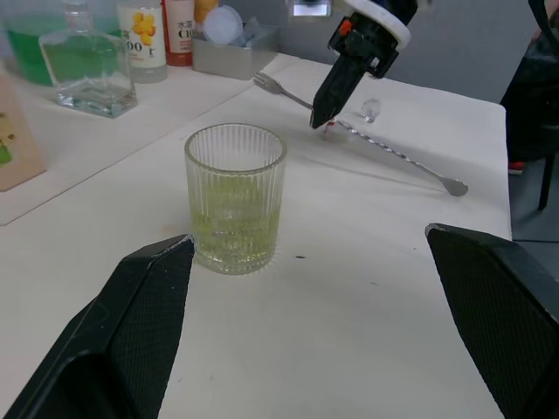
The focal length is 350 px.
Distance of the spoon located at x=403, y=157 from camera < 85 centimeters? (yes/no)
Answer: Yes.
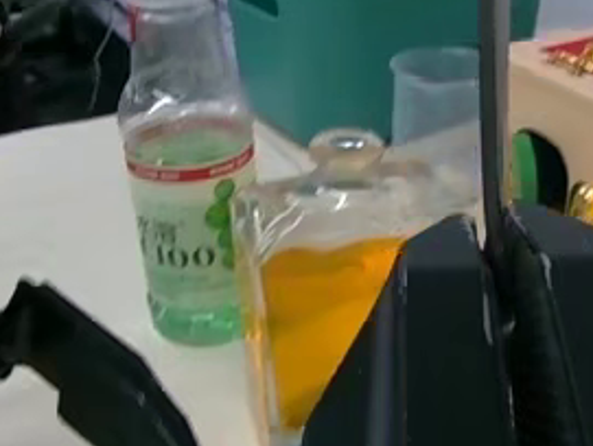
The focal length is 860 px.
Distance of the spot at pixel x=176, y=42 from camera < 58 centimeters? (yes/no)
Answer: Yes.
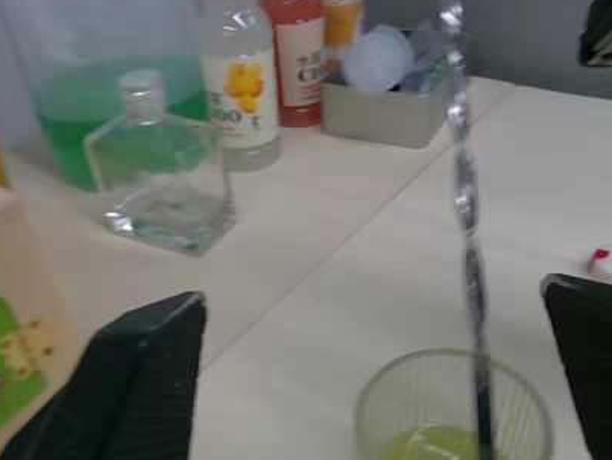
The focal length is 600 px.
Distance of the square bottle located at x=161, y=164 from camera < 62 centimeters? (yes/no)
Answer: Yes.
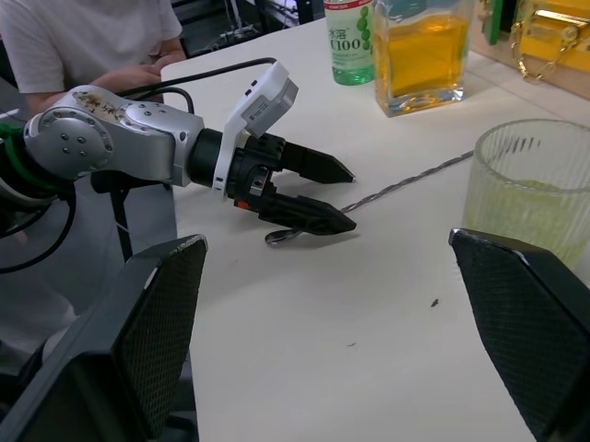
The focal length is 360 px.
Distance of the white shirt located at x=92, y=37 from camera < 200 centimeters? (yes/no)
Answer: Yes.
